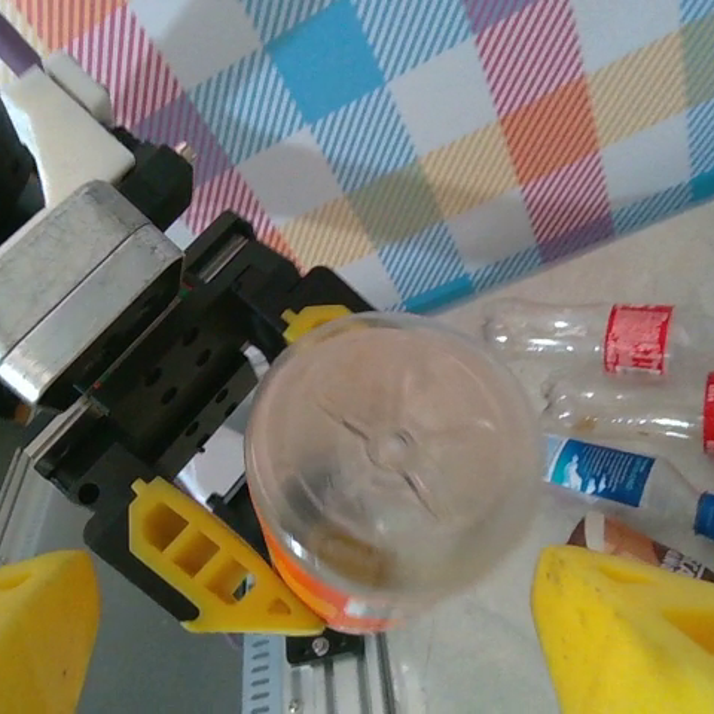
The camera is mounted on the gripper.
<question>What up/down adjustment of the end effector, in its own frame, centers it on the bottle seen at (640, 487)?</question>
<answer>185 millimeters down</answer>
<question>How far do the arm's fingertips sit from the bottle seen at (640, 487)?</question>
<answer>Approx. 391 millimeters</answer>
